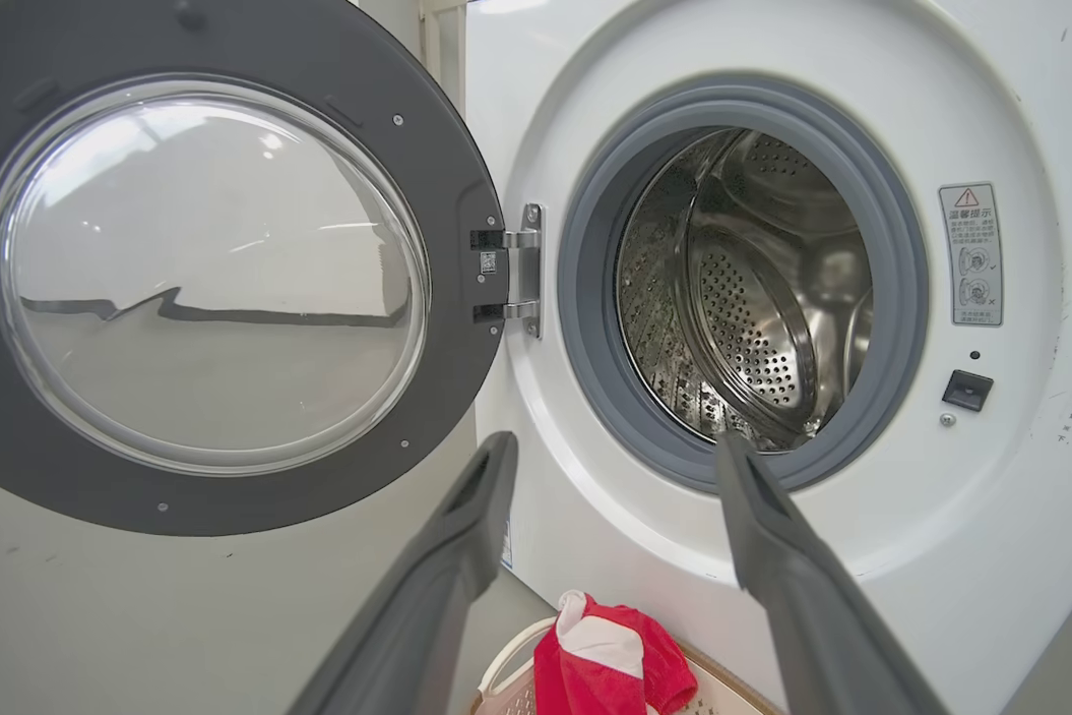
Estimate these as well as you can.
Longest visible extent of the warning sticker @ (x=968, y=201)?
Answer:
3.3 in.
The white front-loading washing machine @ (x=246, y=281) and the warning sticker @ (x=968, y=201): which is further from the camera?
Answer:
The white front-loading washing machine.
